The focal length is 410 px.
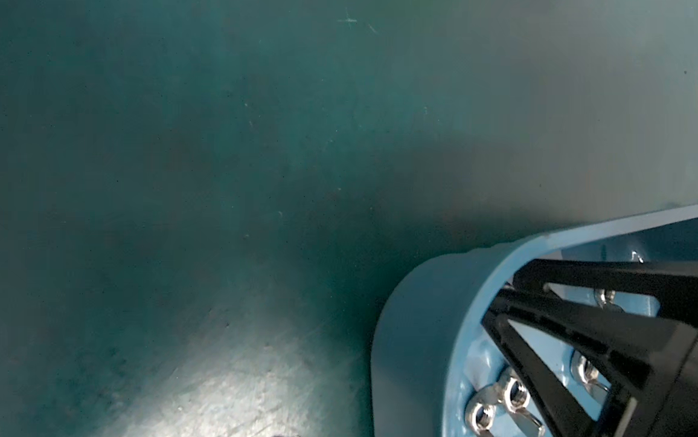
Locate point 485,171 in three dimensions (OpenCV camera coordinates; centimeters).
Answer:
(6.9, -2.2, 19.8)

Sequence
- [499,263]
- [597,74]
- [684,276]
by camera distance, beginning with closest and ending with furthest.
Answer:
[499,263]
[684,276]
[597,74]

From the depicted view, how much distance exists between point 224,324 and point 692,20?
39.6 centimetres

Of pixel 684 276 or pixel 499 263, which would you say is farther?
pixel 684 276

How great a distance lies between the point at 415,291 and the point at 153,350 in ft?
0.290

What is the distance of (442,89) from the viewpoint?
0.187 m

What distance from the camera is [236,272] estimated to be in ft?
0.475

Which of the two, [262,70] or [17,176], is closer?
[17,176]

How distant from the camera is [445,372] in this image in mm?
109

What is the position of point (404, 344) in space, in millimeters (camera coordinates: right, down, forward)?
(19, 40, 134)

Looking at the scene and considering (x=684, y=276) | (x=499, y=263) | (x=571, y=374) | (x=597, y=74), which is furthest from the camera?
(x=597, y=74)

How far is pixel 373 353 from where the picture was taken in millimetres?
156

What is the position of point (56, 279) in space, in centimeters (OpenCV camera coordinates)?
(-8.2, 1.7, 12.4)

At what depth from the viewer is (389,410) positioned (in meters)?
0.142

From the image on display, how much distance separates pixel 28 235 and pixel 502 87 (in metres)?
0.198

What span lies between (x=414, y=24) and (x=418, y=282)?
10.8 cm

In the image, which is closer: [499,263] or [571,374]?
[499,263]

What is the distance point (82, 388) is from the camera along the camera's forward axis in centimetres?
12.6

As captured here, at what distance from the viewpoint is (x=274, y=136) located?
152mm

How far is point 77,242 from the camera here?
126 mm

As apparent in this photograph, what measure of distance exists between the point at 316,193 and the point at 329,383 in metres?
0.070

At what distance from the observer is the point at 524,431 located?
0.658ft

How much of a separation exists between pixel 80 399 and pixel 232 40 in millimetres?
115
